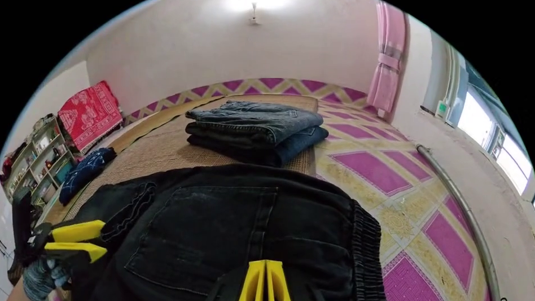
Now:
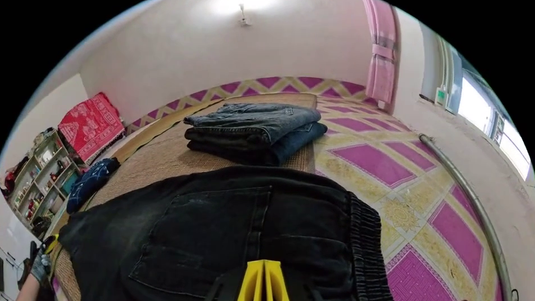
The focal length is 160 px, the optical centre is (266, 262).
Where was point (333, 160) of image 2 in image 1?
[333, 165]
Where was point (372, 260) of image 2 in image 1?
[371, 267]
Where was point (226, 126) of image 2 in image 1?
[229, 123]
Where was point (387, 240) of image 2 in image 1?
[383, 246]
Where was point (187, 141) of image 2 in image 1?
[187, 135]
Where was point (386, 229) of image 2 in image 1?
[382, 236]
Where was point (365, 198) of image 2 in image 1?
[364, 204]
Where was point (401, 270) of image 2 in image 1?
[396, 275]
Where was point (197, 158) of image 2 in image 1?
[197, 153]
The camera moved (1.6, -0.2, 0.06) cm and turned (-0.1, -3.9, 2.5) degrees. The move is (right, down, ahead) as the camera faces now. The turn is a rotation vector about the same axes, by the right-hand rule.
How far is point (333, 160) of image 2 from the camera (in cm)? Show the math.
Match in image 1: (333, 165)
Lens distortion: too large to triangulate
Depth ≈ 31.4 cm
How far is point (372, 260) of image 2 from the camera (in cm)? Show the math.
Match in image 1: (371, 267)
Lens distortion: too large to triangulate
Depth ≈ 17.4 cm
